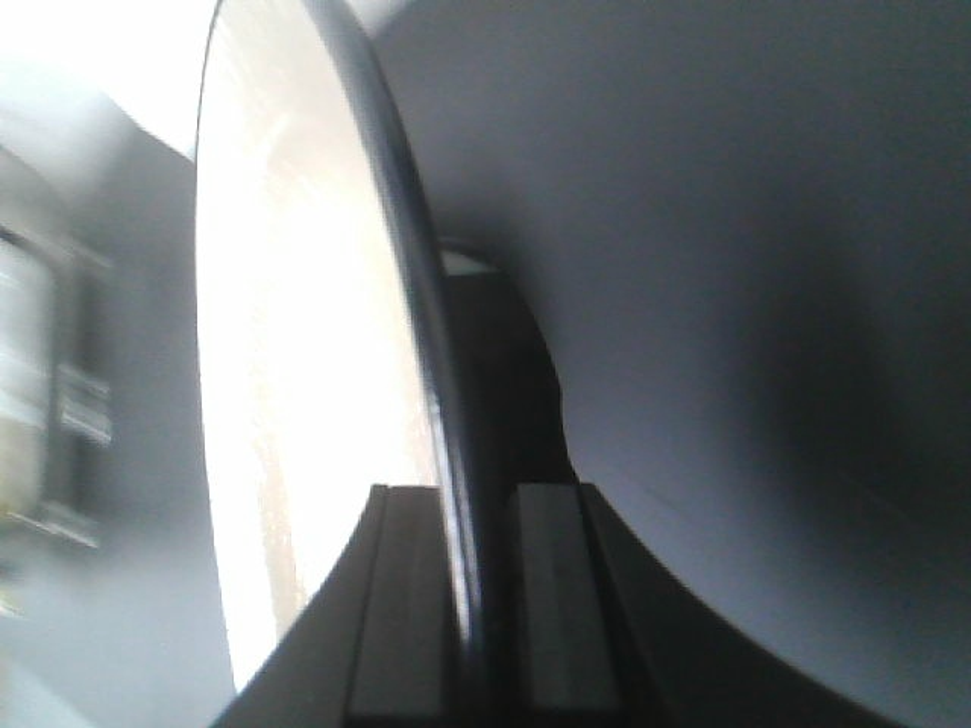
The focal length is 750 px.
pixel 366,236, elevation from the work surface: 164 mm.
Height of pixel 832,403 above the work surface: 0 mm.
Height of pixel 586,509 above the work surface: 172 mm.
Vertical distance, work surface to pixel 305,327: 154 mm.
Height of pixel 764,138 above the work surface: 0 mm.
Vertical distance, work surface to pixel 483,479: 185 mm.
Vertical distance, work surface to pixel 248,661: 143 mm.
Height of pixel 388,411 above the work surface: 143 mm.
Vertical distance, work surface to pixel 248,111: 187 mm.
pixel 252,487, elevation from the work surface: 147 mm.
